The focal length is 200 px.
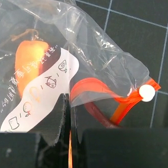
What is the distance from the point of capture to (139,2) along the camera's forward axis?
32.6 cm

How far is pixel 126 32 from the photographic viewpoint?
316mm

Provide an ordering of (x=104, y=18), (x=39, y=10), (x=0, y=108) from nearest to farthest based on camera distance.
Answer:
(x=0, y=108) → (x=39, y=10) → (x=104, y=18)

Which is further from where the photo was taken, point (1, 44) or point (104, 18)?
point (104, 18)

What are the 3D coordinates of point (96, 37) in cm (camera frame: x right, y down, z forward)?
(1.8, -6.9, 29.8)

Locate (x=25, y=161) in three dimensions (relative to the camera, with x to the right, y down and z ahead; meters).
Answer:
(-0.010, 0.013, 0.033)

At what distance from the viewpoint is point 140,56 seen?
31.7cm

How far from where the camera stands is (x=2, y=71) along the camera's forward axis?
10.67 inches

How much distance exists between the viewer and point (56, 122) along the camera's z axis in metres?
0.094

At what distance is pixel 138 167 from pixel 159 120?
1.000 ft

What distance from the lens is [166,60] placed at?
325 millimetres

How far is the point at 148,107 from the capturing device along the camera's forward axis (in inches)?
12.27

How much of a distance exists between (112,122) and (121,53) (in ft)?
0.344

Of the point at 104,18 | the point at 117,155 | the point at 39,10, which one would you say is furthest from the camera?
the point at 104,18

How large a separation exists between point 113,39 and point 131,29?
3.4 cm

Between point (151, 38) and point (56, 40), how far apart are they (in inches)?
6.06

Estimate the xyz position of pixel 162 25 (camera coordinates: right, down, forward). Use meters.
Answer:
(0.130, -0.096, 0.330)

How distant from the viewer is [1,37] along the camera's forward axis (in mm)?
273

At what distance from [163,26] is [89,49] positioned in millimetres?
135

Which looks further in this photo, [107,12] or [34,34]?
[107,12]

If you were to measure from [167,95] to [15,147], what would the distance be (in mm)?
320

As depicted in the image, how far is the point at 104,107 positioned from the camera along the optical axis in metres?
0.299
